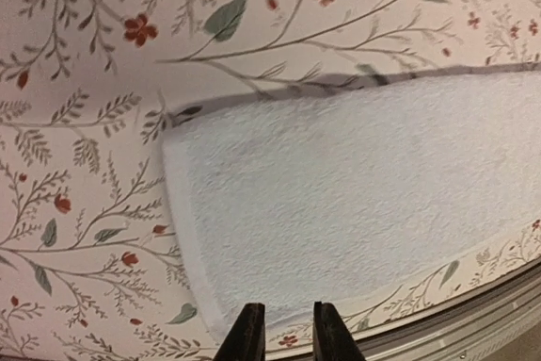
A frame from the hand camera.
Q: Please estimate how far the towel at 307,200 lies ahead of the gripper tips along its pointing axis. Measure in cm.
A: About 11 cm, forward only.
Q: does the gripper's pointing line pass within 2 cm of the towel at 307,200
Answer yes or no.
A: no
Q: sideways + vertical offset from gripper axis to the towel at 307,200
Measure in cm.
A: Go 1 cm to the right and 3 cm down.
